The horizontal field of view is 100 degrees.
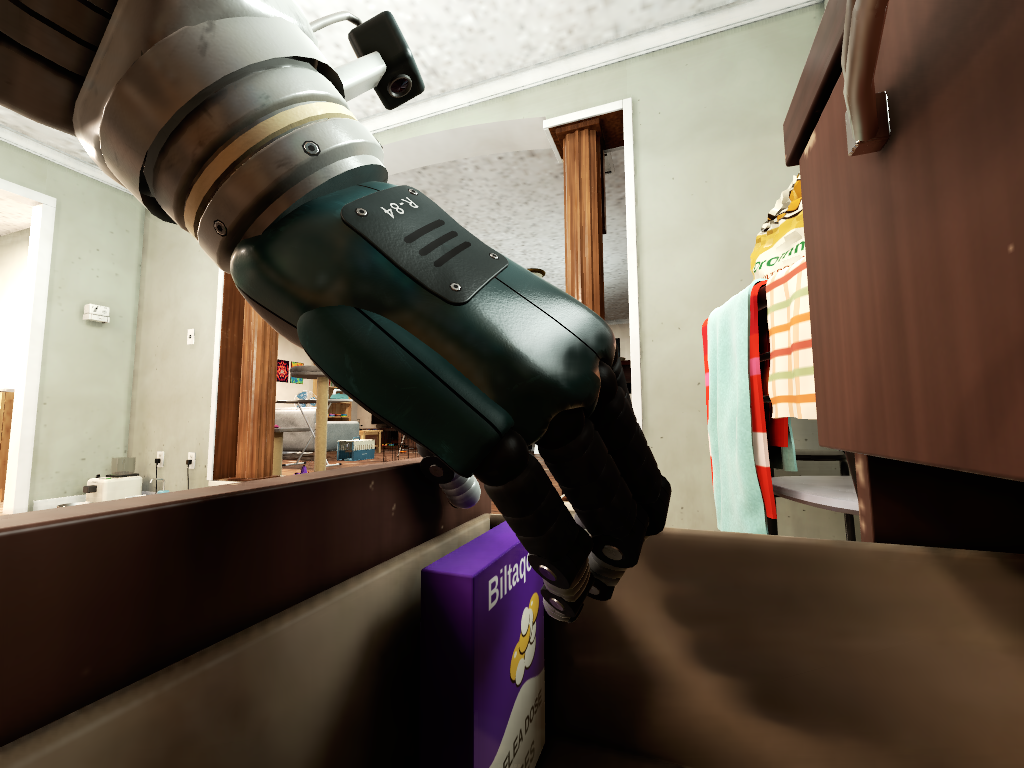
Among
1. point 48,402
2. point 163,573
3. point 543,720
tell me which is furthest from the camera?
point 48,402

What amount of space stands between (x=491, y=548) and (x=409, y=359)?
11.3 centimetres

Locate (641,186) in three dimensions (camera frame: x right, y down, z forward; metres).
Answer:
(0.623, -0.950, 2.064)

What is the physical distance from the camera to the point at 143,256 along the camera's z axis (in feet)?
11.211

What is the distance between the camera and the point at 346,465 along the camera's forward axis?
18.942 ft

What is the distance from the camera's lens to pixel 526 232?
14.185ft

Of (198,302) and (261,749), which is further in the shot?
(198,302)

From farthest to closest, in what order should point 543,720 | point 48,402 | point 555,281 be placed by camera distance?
point 555,281
point 48,402
point 543,720

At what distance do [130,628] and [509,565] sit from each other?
0.125 metres

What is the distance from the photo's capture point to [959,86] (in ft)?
0.337

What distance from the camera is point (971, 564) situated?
0.175 meters

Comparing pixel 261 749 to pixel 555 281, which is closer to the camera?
pixel 261 749

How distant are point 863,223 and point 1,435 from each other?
4953 millimetres

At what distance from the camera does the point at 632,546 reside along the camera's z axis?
0.125m

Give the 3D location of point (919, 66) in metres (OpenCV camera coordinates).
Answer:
(0.112, -0.087, 0.118)

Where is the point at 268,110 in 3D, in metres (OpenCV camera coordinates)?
(-0.058, -0.065, 0.103)

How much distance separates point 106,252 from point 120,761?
4432mm

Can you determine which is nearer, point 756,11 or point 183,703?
point 183,703

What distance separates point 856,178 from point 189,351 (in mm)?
3871

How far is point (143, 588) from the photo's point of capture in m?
0.094

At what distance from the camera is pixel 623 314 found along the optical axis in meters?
7.645

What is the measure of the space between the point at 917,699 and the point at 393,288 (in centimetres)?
26.0

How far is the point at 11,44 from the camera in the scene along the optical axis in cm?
10.1
